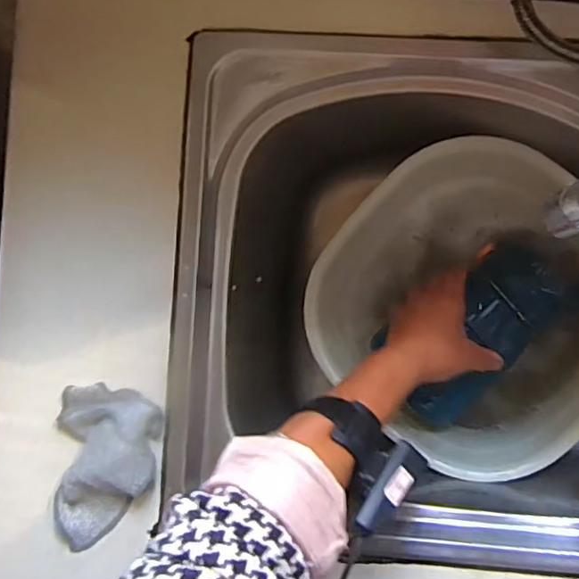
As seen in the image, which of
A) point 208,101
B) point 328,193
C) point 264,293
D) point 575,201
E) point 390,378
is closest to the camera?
point 575,201

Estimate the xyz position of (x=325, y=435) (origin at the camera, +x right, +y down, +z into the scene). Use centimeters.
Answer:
(2.7, 9.6, 37.5)

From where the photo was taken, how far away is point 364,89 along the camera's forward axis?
0.506 m

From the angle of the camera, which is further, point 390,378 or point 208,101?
point 208,101

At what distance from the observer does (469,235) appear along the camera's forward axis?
56.8 cm

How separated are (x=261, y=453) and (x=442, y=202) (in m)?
0.335

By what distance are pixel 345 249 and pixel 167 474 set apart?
26.3cm

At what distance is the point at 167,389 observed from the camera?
51.5cm

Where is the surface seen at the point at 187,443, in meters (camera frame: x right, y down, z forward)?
(-0.077, 0.129, 0.503)

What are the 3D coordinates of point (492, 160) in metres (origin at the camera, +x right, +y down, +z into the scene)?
(0.203, -0.127, 0.533)

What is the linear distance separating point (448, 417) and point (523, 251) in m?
0.184

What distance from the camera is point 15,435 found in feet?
1.792

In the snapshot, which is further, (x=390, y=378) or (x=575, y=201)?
(x=390, y=378)

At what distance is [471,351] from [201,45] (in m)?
0.348

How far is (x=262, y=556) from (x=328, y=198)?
415 millimetres

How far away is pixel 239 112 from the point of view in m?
0.504

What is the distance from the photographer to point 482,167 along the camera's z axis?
53.9 centimetres

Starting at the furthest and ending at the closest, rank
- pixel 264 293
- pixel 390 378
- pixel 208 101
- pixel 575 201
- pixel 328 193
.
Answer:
pixel 328 193, pixel 264 293, pixel 208 101, pixel 390 378, pixel 575 201

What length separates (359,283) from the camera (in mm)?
601

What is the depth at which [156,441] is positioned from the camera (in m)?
0.513

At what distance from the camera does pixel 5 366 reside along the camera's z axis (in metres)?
0.551

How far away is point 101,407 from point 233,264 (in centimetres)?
15.8

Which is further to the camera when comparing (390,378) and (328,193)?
(328,193)
